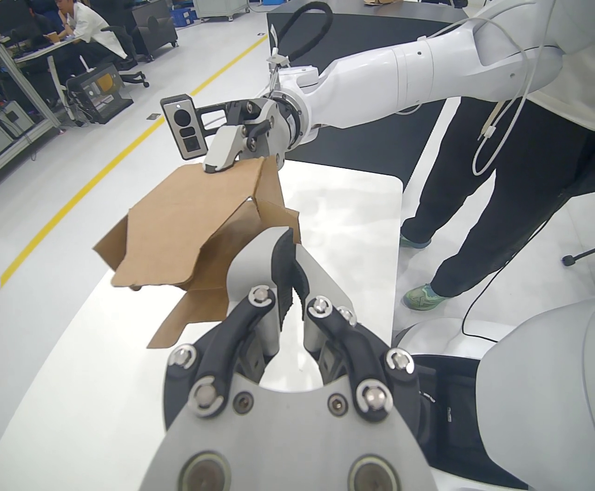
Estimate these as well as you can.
Is the carton seen at [185, 224] nearer to the point the photo was taken from than point [277, 370]? Return a boolean.
true
Checking: how far is point [148, 119] from my camera right now in centimeters?
218 centimetres
Out of point [291, 196] and point [144, 37], which is closer in?
point [291, 196]
750 centimetres — is point [231, 8] closer than that to the camera? Return a boolean.
true
